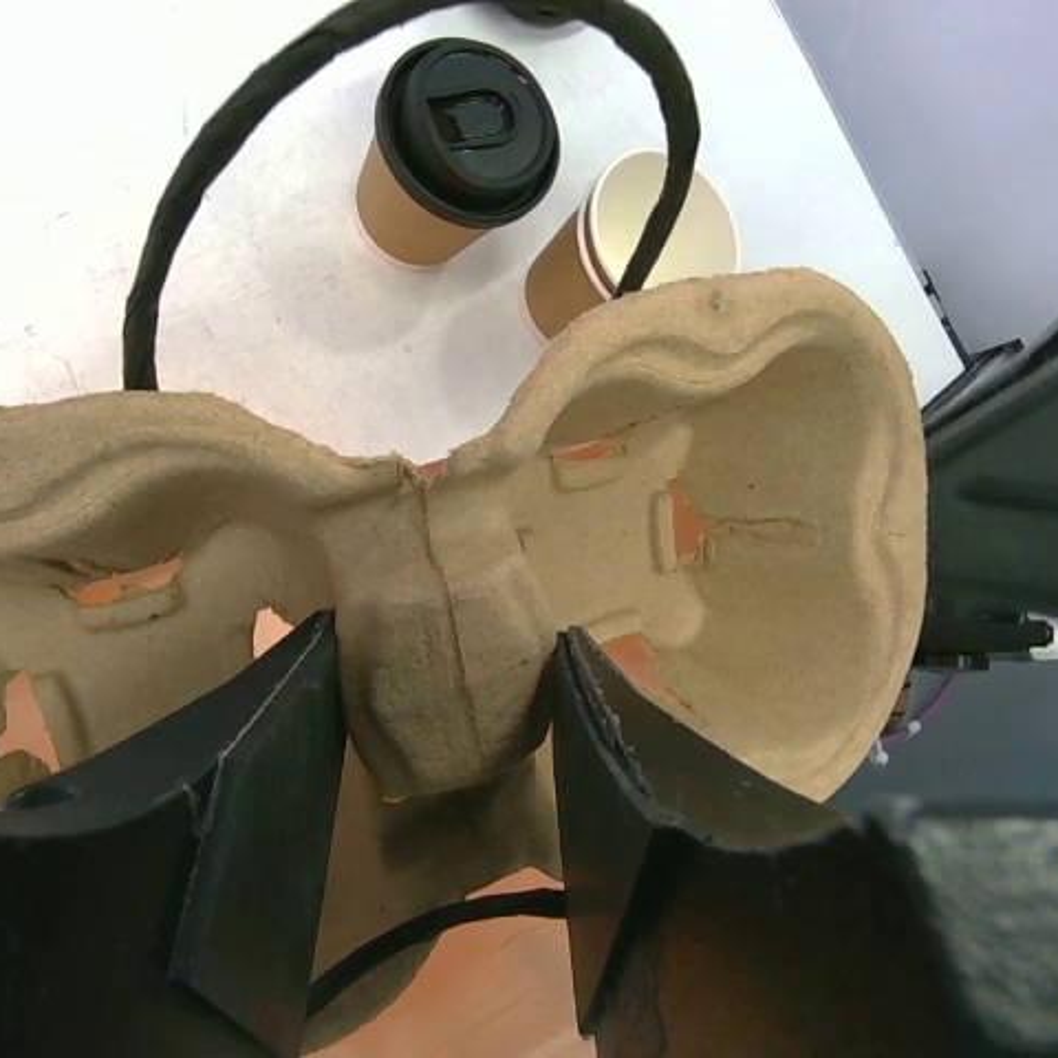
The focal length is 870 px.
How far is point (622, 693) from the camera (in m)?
0.106
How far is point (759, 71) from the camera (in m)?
0.610
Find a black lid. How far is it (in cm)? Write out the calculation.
Position in the image: (466, 122)
Edges: (398, 62), (537, 200)
Apparent size = sqrt((537 - 398)^2 + (200 - 62)^2) = 196 px
Actual size: about 8.6 cm
Distance = focal length * actual size / apparent size = 870 * 8.6 / 196 = 38.2 cm
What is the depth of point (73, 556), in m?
0.130
